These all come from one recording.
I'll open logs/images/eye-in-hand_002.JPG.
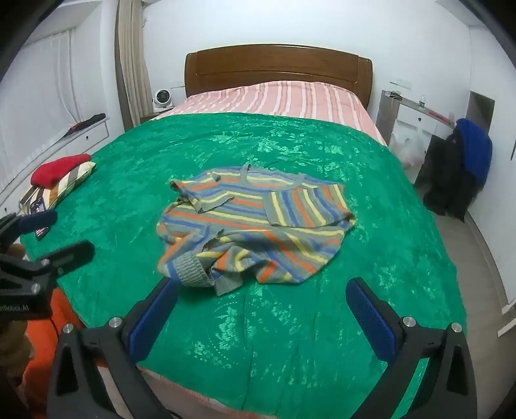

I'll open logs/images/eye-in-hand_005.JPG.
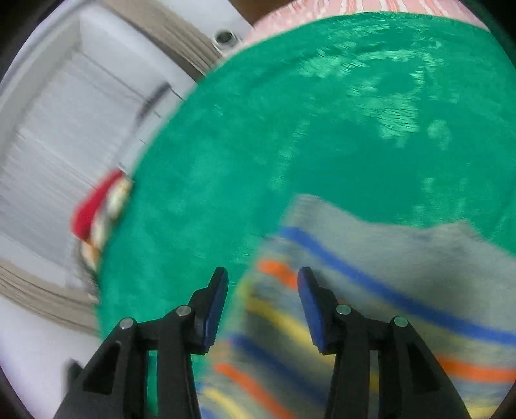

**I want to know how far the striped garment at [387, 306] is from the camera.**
Roughly 80 millimetres.

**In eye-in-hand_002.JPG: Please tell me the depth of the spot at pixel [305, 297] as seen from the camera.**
Roughly 282 millimetres.

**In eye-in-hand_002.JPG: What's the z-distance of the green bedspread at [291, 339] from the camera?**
Roughly 237 millimetres.

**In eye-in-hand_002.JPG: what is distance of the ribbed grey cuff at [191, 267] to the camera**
Roughly 246 millimetres.

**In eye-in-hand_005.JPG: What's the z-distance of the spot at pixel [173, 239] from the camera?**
Roughly 234 millimetres.

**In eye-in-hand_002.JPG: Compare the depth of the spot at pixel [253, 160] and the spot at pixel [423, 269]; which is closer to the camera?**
The spot at pixel [423, 269].

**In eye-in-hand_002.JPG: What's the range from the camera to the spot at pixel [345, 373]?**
Roughly 191 millimetres.

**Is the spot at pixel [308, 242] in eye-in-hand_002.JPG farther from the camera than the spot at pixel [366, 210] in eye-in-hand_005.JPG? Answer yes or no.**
Yes.

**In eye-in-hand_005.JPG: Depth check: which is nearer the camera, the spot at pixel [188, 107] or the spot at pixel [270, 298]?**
The spot at pixel [270, 298].

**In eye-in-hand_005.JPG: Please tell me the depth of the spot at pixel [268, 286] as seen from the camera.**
Roughly 127 millimetres.

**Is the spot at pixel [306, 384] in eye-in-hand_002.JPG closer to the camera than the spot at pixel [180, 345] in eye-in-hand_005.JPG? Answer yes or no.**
No.

